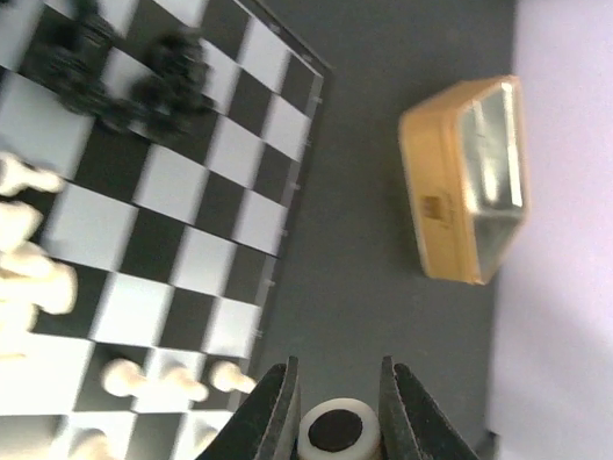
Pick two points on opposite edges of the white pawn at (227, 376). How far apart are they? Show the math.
Physical size ≈ 2.3 cm
Edge pixels: (210, 376), (251, 378)
Apparent size = √((251 - 210)² + (378 - 376)²) = 41 px
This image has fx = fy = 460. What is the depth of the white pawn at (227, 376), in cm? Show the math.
Distance = focal length × physical size / apparent size = 460 × 2.3 / 41 = 25.8 cm
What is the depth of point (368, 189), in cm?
39.4
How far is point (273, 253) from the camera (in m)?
0.287
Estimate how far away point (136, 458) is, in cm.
22.1
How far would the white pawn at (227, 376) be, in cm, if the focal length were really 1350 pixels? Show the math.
Distance = focal length × physical size / apparent size = 1350 × 2.3 / 41 = 75.7 cm
